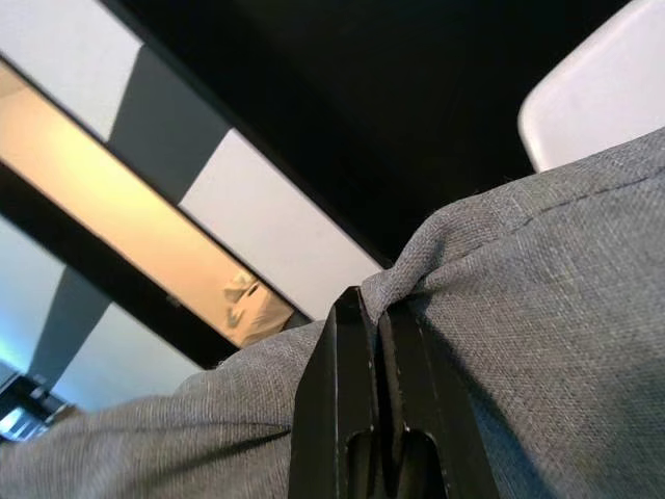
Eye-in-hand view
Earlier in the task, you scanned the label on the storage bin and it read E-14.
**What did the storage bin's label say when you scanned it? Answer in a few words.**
It said E-14.

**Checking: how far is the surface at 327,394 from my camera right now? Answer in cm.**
8 cm.

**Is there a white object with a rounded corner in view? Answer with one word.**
Yes

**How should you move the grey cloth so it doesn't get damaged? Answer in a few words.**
Slowly, without tugging or snagging it.

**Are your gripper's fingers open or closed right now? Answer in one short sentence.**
They are closed, pinching the grey fabric.

